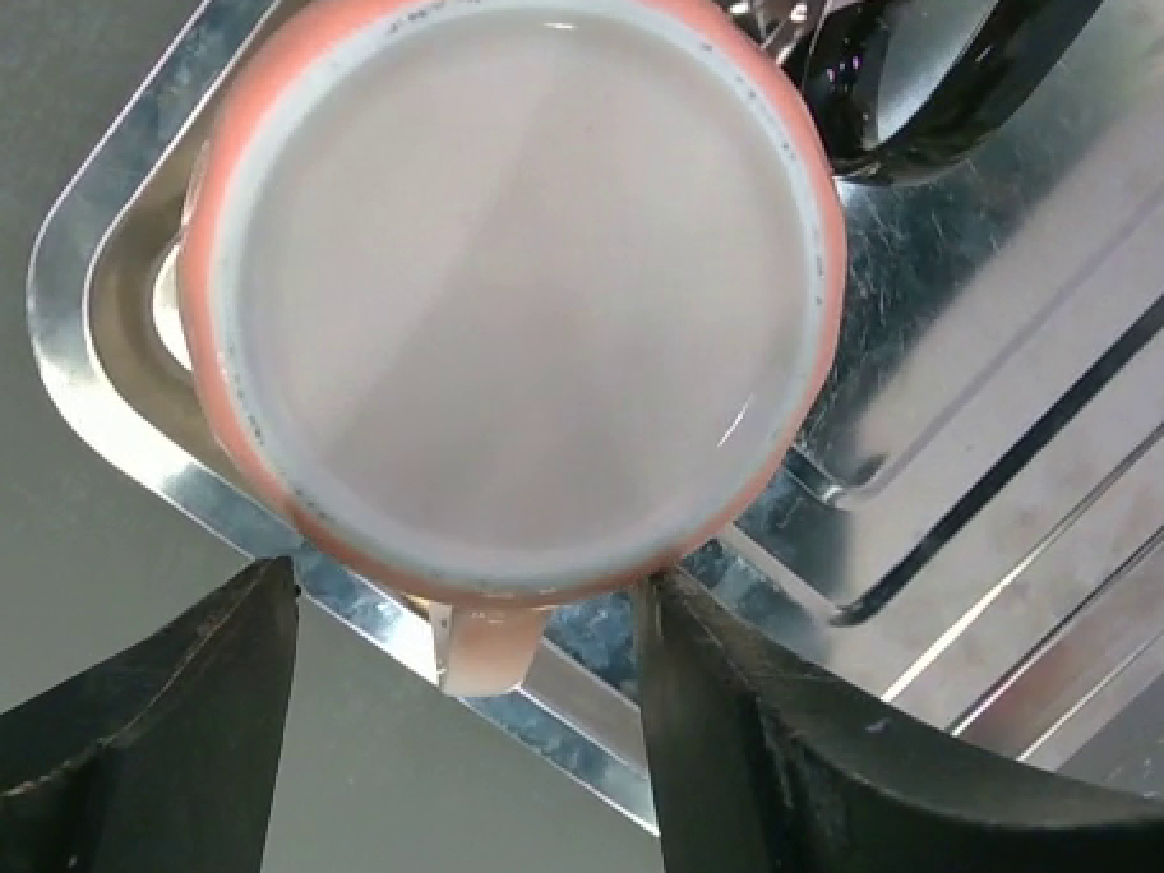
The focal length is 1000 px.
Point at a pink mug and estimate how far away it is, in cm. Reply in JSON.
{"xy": [516, 259], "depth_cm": 11.1}
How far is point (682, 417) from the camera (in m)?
0.12
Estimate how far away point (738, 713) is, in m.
0.09
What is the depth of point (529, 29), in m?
0.10
